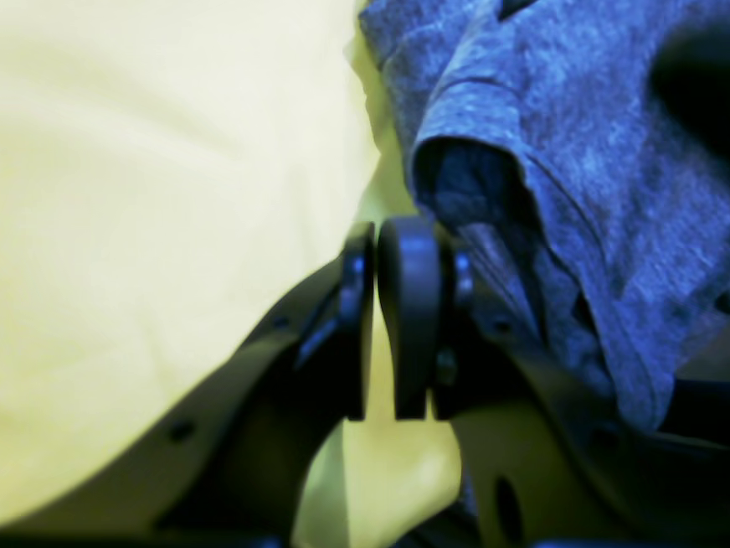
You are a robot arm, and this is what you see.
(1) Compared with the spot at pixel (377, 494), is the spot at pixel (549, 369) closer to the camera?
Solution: Yes
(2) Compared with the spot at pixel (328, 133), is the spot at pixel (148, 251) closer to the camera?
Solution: Yes
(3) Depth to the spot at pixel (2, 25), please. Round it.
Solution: 0.16 m
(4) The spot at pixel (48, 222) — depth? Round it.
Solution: 0.15 m
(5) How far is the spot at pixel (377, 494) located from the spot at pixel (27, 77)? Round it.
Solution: 0.19 m
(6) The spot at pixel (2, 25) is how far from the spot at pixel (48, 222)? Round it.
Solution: 0.07 m
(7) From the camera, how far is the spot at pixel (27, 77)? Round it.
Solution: 0.16 m
